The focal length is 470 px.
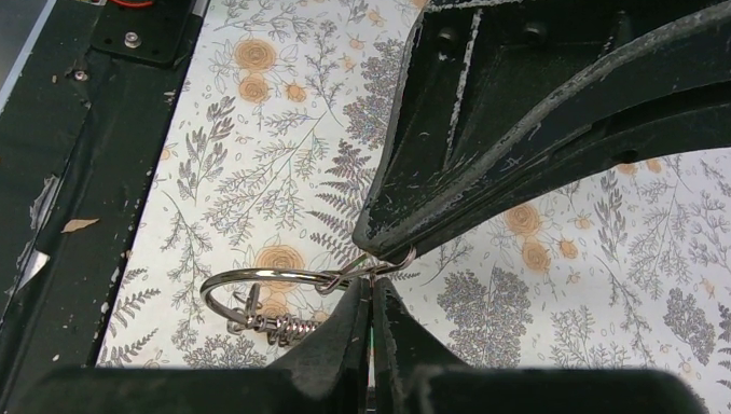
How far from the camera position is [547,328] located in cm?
41.0

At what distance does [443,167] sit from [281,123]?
318mm

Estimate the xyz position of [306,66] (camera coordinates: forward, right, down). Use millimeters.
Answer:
(468, -58, -138)

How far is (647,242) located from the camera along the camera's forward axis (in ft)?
1.56

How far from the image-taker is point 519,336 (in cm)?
40.0

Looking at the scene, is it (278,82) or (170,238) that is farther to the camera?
(278,82)

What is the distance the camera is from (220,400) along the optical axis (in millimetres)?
32

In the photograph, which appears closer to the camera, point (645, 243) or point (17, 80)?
point (17, 80)

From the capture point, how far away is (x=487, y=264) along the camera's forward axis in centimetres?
42.3

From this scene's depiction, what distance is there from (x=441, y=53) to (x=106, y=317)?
0.31 meters

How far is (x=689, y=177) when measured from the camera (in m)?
0.53

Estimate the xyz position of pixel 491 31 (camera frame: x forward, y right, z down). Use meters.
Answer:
(0.141, 0.038, -0.052)

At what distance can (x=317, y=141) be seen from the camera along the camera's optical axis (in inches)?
17.16

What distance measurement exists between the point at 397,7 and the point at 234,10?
0.18 m

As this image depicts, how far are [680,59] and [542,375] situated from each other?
105 millimetres

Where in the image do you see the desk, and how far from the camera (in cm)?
(269, 107), 44.0 cm

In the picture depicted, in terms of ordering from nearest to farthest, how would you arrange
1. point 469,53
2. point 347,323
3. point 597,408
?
point 597,408, point 347,323, point 469,53

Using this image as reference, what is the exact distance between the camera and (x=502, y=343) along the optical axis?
395 mm
